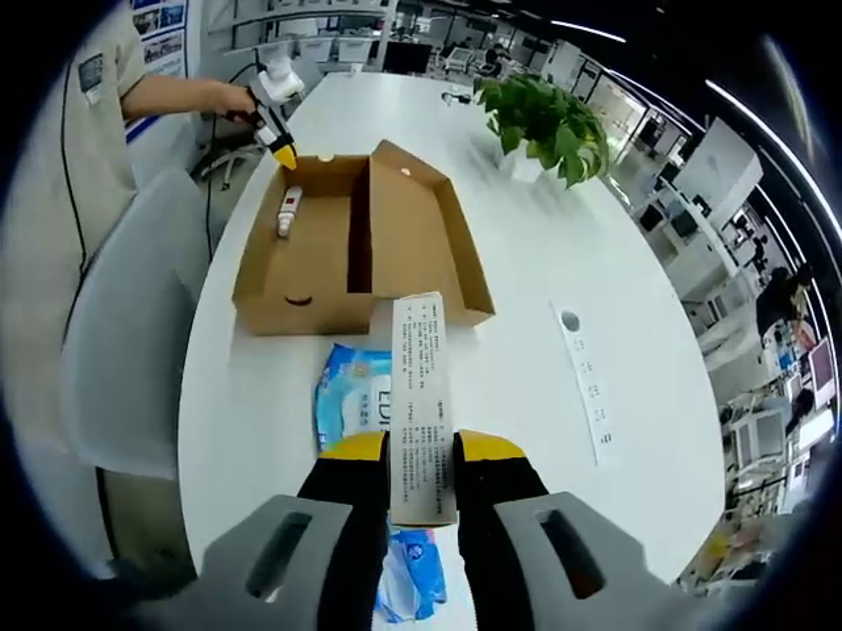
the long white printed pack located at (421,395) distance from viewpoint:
11.4 centimeters
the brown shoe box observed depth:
38.5 centimeters
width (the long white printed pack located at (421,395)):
2.6 centimeters
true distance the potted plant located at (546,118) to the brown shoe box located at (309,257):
56.0 centimeters
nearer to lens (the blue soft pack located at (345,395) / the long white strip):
the blue soft pack
